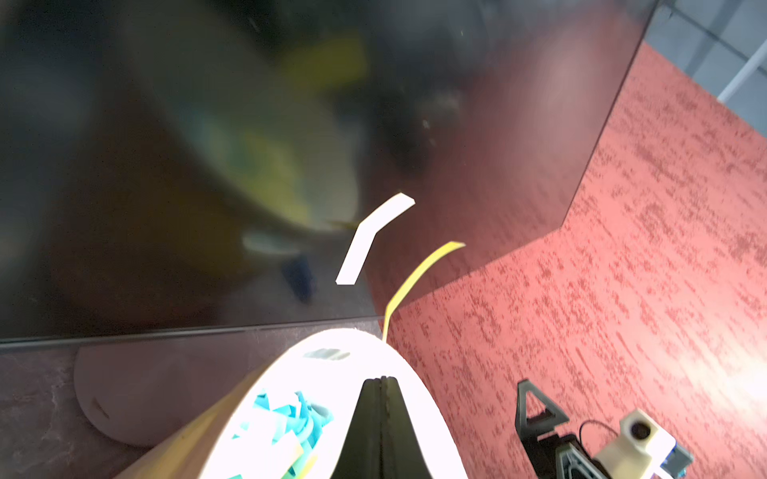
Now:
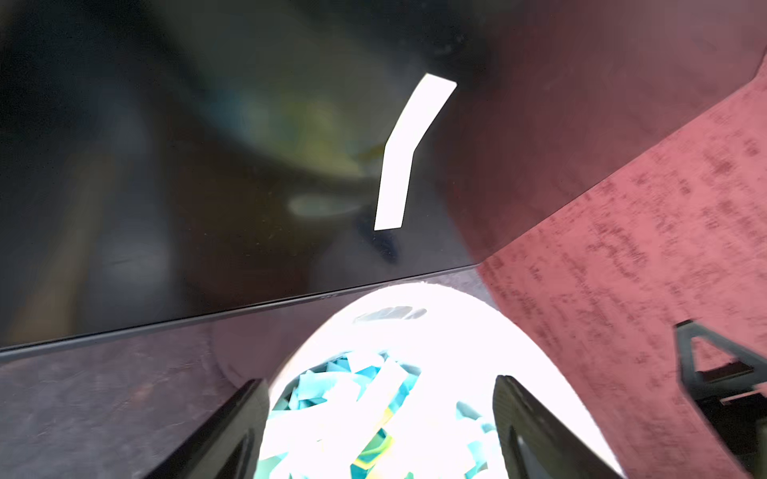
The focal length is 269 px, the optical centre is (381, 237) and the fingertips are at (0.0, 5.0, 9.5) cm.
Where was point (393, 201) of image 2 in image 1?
[352, 268]
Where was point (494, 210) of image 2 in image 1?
[402, 272]
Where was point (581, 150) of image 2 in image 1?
[470, 240]
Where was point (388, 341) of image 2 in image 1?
[308, 379]
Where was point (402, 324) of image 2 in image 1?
[325, 365]
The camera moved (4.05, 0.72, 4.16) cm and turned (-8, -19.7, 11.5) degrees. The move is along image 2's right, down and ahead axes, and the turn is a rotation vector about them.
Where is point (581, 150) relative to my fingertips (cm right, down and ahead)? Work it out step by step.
Same point in image 1: (470, 240)
Lens distortion: small, but non-square pixels can throw off triangulation
Estimated depth ≈ 23.3 cm
Right of the camera ≈ 17.4 cm
Down from the camera ≈ -7.1 cm
Offset = (right, down, depth) − fingertips = (17.4, -7.1, 23.3) − (0.0, 5.0, 9.5) = (17.4, -12.1, 13.8) cm
Is that point where the fingertips would close? no
